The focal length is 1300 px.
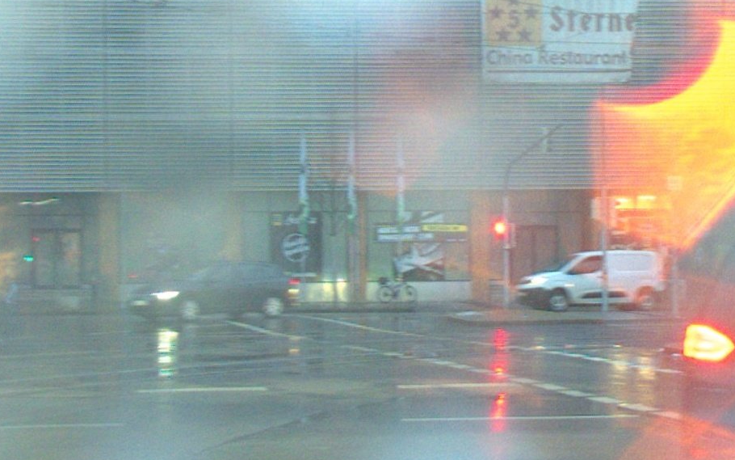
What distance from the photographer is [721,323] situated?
677 cm

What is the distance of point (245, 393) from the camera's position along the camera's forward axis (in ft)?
47.4

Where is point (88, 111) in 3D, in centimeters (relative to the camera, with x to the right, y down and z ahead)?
(-1194, -483, 5617)

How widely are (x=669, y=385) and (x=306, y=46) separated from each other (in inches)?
1991

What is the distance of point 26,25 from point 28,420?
46.6 m

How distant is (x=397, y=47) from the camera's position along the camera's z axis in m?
56.6

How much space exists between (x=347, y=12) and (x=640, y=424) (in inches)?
1992

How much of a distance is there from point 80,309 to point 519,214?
20759 mm

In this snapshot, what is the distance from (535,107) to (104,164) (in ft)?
61.4

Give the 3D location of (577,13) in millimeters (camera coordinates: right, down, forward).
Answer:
(9148, -8975, 56740)

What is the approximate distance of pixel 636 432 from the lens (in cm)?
676

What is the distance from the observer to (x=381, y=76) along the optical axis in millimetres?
56349

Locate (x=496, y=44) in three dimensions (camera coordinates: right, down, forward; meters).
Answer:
(5.60, -7.67, 56.56)

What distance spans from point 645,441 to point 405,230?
47721mm

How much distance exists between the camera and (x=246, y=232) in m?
56.8

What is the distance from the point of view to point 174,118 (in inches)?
2213

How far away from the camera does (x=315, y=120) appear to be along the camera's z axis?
56275 millimetres

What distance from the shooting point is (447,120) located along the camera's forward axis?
56539mm
